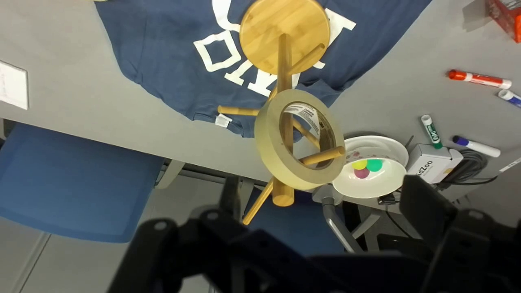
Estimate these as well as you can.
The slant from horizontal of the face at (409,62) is 0°.
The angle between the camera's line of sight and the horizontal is 40°.
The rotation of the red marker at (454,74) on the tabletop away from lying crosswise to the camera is 10°.
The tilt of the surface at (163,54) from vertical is 89°.
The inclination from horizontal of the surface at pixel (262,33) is 2°.
